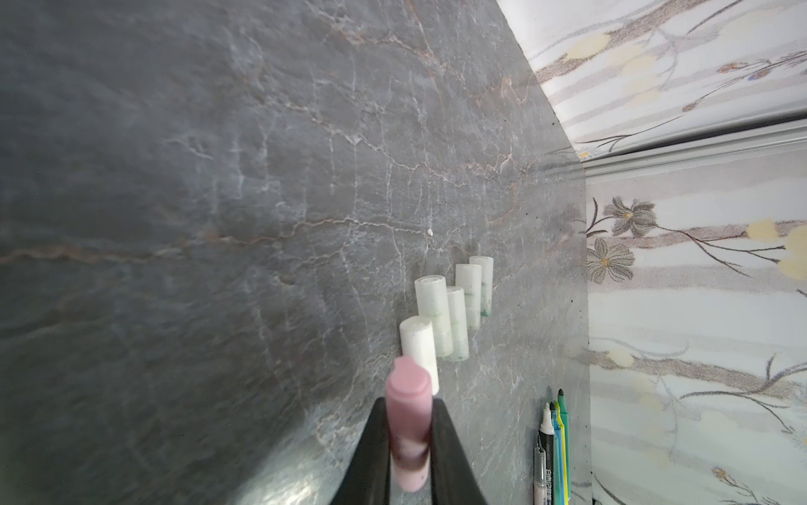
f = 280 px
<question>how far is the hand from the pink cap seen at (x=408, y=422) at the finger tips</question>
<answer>about 0.020 metres</answer>
